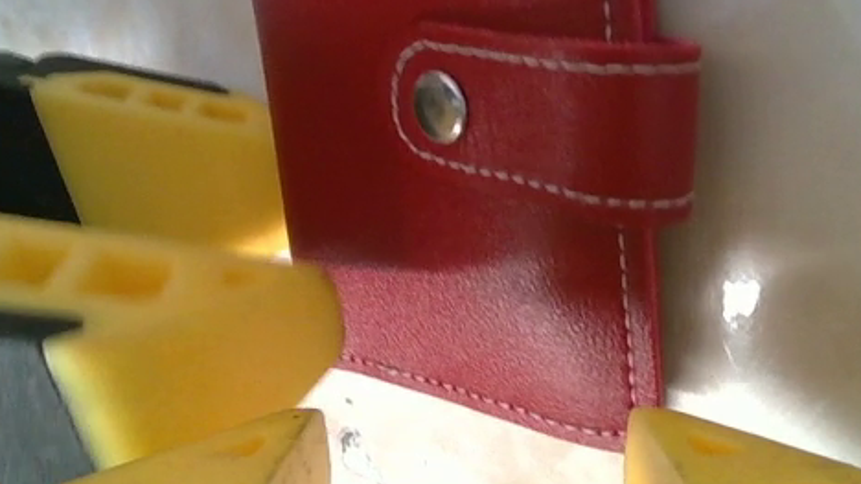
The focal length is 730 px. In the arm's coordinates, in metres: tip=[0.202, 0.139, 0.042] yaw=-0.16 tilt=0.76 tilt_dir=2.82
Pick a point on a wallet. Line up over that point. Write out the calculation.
Wallet: at (482, 98)
Spot straight below the gripper: (571, 373)
Error right in the picture ≈ -0.013 m
Error up in the picture ≈ 0.041 m
Picture right, in the arm's axes = (cos(yaw), sin(yaw)) = (cos(-0.16), sin(-0.16)) = (0.987, -0.159)
Picture up, in the arm's axes = (-sin(yaw), cos(yaw)) = (0.159, 0.987)
Move = error right · picture right + error up · picture up = -0.013 · (0.987, -0.159) + 0.041 · (0.159, 0.987) = (-0.006, 0.043) m
Target = tip + move = (0.202, 0.139) + (-0.006, 0.043) = (0.196, 0.182) m
Distance to move = √((-0.006)² + 0.043²) = 0.043 m
Lined up already (within 0.02 m)? 0.043 ≥ 0.02, so no
